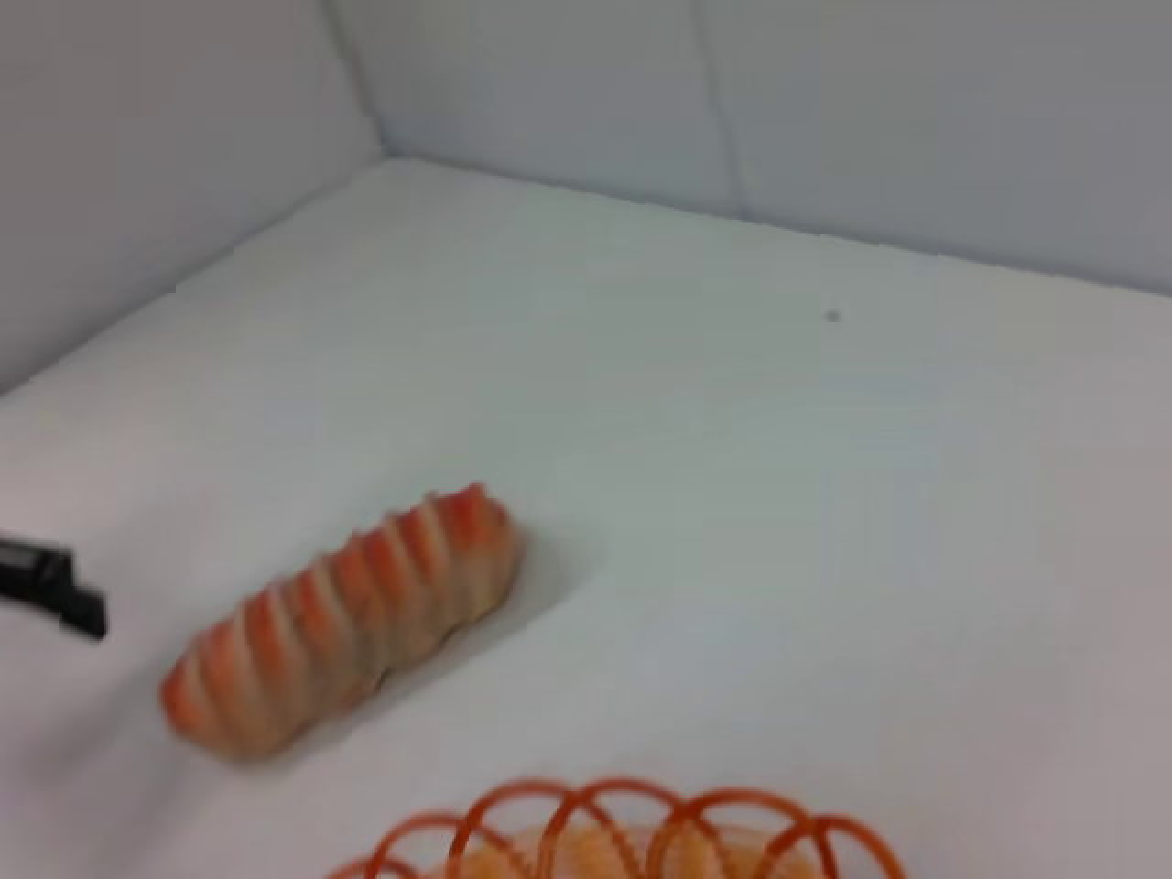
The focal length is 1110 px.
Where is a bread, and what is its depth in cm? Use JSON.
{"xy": [312, 645], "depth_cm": 40.4}
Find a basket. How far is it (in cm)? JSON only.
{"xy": [685, 846], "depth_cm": 29.3}
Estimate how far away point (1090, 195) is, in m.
0.443
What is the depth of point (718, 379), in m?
0.492
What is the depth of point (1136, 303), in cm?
43.4
